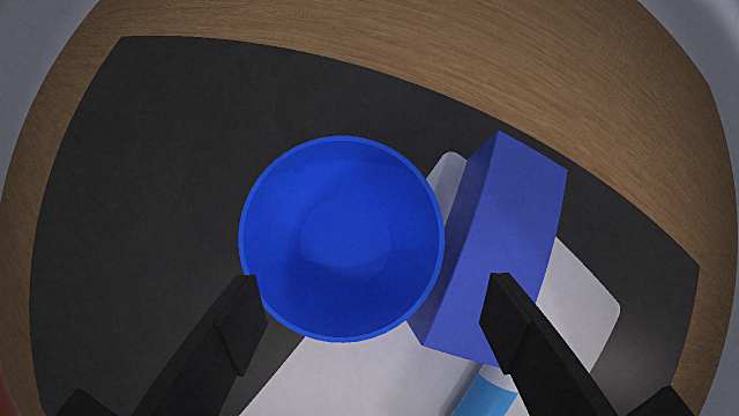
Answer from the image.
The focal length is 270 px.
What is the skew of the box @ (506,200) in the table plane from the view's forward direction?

19°

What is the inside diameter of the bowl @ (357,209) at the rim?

138 mm

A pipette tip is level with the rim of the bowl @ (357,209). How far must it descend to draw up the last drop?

63 mm

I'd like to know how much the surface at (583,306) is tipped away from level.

0°

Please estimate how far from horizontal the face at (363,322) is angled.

74°

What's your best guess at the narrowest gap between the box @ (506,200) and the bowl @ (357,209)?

7 mm

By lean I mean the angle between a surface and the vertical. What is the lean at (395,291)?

26°

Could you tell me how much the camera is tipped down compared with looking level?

80°

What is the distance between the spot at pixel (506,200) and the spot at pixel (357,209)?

129 mm

